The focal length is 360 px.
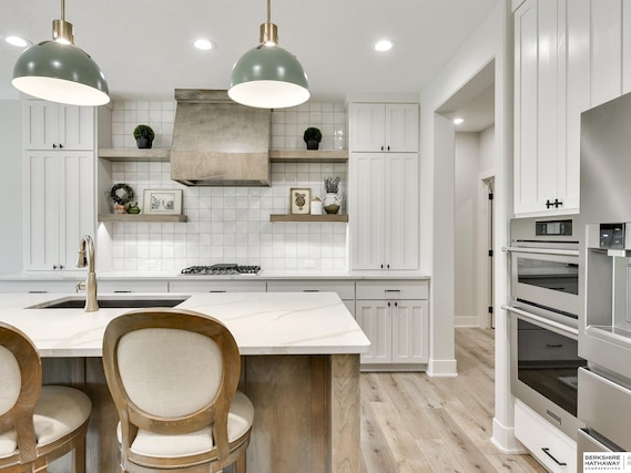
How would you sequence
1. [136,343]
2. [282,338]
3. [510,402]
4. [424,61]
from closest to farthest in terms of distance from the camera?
[136,343] < [282,338] < [510,402] < [424,61]

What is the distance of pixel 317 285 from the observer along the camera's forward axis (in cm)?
338

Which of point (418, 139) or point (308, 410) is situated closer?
point (308, 410)

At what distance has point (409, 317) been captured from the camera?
11.4 feet

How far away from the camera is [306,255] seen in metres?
3.98

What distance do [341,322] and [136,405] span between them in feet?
2.73

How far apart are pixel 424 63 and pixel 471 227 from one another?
8.88 feet

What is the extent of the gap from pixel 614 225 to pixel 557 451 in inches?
48.5

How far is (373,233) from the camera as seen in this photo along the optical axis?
3.63 metres

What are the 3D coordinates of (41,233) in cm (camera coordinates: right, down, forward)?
(-268, -3, 349)

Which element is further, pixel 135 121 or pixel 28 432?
pixel 135 121

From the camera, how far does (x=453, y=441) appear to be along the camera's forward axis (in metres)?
2.28

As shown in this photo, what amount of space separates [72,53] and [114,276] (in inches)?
86.5

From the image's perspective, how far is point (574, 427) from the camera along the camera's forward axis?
5.31ft

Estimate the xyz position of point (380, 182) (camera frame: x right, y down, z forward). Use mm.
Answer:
(647, -539, 3614)

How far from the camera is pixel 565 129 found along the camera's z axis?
172 centimetres

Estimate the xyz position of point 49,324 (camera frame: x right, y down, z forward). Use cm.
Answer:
(-114, 38, 153)

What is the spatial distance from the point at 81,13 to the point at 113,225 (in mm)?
2155

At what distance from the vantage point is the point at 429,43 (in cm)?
272

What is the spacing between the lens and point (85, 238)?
1846 mm

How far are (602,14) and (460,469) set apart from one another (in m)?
2.26

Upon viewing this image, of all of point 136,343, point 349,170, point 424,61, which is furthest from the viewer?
point 349,170
